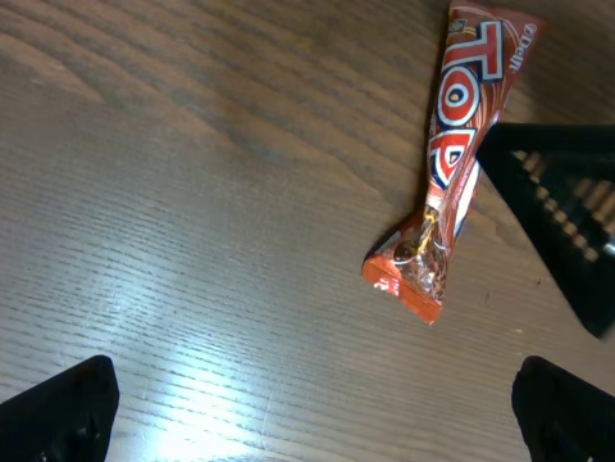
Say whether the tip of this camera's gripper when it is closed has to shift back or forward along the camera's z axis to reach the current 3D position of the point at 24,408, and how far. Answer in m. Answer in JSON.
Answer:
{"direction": "back", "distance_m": 0.026}

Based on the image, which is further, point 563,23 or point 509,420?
point 509,420

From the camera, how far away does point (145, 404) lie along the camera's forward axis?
0.823ft

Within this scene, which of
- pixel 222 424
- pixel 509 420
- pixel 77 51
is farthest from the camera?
pixel 509 420

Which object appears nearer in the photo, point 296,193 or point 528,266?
point 296,193

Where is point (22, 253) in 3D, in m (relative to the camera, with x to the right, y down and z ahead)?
(-0.152, 0.012, 0.223)

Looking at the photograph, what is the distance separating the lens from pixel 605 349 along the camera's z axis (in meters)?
0.30

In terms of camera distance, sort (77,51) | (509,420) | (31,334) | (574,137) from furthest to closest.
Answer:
(509,420) → (31,334) → (77,51) → (574,137)

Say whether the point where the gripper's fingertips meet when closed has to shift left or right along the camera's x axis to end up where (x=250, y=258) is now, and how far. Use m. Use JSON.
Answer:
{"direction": "left", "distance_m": 0.034}

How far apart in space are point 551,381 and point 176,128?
0.670 ft

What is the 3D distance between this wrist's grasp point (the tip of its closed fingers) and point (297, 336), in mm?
167

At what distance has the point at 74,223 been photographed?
0.23 meters

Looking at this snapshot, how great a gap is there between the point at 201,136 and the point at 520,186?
0.524 feet

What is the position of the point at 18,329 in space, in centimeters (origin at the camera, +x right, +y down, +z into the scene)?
(-15.9, 5.4, 23.0)

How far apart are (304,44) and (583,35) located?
0.17 metres

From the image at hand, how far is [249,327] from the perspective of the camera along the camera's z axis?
252 millimetres

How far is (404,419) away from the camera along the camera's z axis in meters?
0.28

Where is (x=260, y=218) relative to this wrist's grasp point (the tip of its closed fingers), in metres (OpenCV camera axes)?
(-0.028, -0.041, 0.145)

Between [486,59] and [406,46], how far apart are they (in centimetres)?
4.5

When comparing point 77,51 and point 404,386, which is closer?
point 77,51

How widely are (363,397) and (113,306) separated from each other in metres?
0.17

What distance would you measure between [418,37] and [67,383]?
23.5 centimetres

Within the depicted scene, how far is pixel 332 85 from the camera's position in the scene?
0.23m

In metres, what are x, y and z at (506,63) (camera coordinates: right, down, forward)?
(0.104, -0.087, 0.213)

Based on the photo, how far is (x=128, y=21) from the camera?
0.21m

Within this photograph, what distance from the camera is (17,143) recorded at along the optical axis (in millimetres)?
213

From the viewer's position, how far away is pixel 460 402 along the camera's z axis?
28.9 cm
